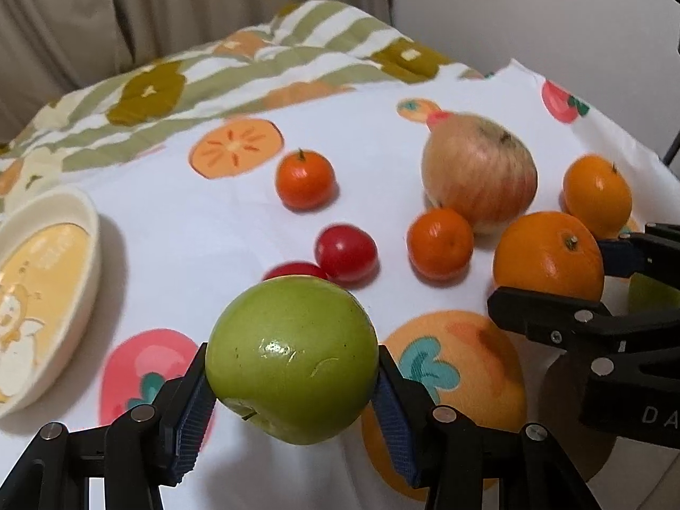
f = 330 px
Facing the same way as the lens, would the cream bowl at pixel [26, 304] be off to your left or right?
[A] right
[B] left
B
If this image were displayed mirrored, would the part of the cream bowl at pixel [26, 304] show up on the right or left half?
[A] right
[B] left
A
